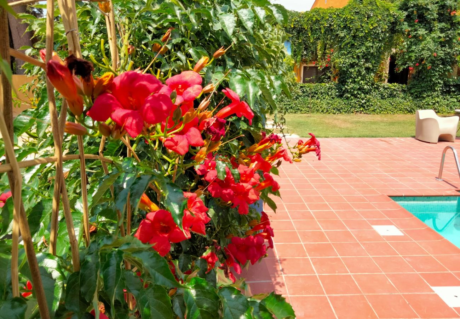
I need to know: is the red trumpet flower near column 132, row 102 over 87 cm from the camera? True or false? False
How far off is the point at column 162, row 219 from whoever took this picture? Answer in a sentence. The point at column 162, row 219 sits about 74.2 cm away.
Is the point at column 213, row 124 out past 130 cm from the camera? True or false? False
Checking: how far is the red floor tile near column 374, row 283 from my camera right now? Answer in a sentence. Its depth is about 241.1 cm.
So how far is the red floor tile near column 374, row 283 from the red trumpet flower near column 132, row 102? Tell me briefly. 218.5 cm or so.
How far is the point at column 213, row 124 to the point at column 83, row 92? Answer in a sentence. That's roughly 39.0 cm.
Is the point at column 83, row 92 nearer the camera than the point at column 179, row 231, or is it the reverse? Answer in a sentence. The point at column 83, row 92 is the nearer one.
